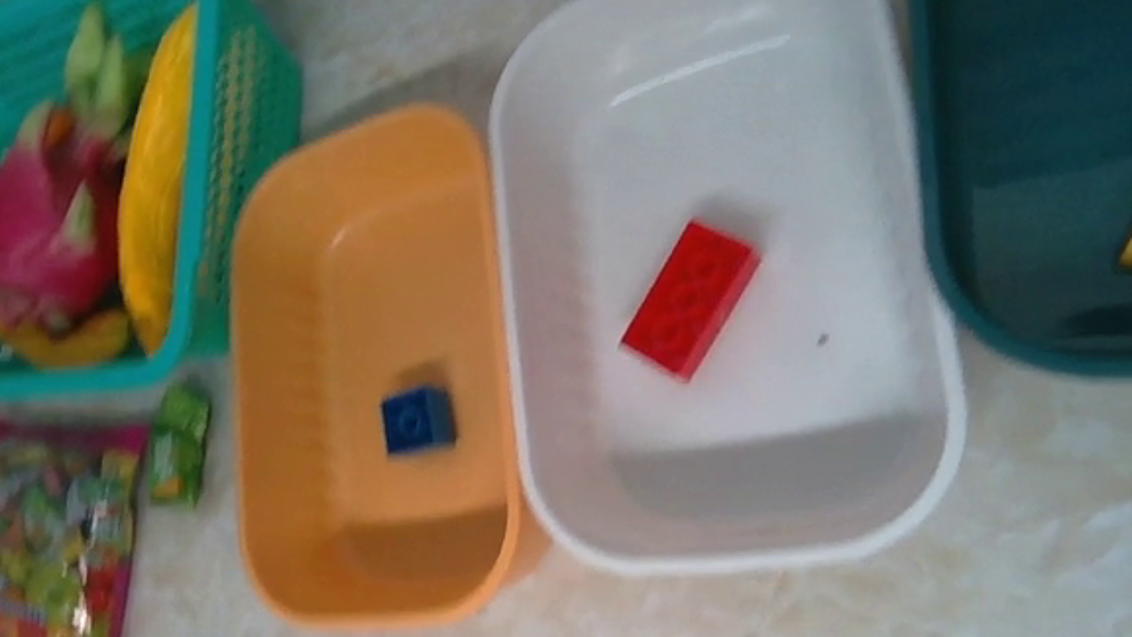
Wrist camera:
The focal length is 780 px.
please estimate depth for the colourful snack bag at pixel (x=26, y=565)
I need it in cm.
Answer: I'd estimate 51.0 centimetres.
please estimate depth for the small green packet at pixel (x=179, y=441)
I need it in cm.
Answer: I'd estimate 49.6 centimetres.
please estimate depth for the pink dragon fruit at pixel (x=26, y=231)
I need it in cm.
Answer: I'd estimate 48.4 centimetres.
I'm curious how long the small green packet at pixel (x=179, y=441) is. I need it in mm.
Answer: About 81 millimetres.
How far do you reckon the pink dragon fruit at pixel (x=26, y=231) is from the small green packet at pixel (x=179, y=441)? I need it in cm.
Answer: 16.3 centimetres or so.
